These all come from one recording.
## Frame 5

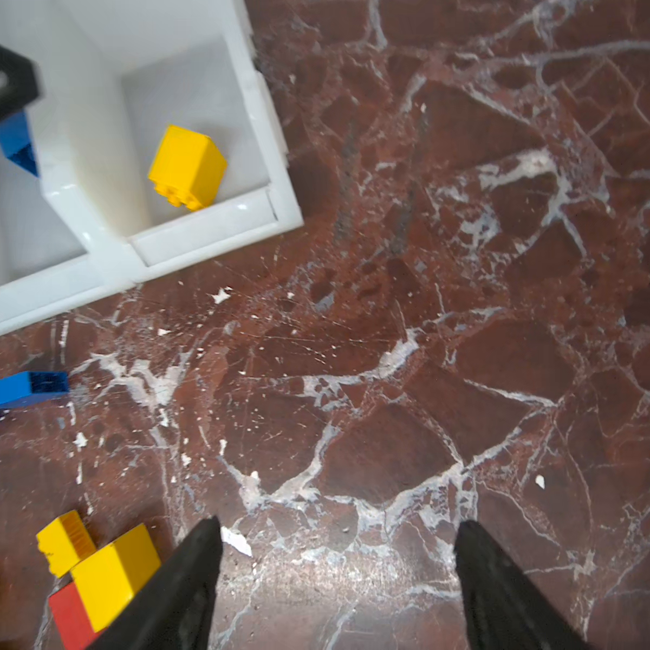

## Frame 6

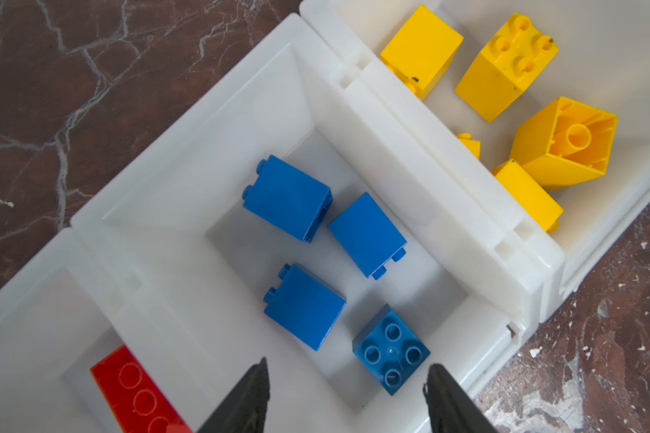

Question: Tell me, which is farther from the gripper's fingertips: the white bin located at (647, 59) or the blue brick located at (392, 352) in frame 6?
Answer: the white bin

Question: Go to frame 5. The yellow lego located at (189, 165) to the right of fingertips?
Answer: no

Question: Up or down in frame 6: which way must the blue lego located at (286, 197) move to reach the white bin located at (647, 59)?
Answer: up

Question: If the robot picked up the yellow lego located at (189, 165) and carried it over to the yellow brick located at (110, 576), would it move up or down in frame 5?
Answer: down

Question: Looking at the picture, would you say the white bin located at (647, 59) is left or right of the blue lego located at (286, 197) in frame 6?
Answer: right

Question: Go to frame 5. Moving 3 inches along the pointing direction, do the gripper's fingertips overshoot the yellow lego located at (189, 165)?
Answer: no

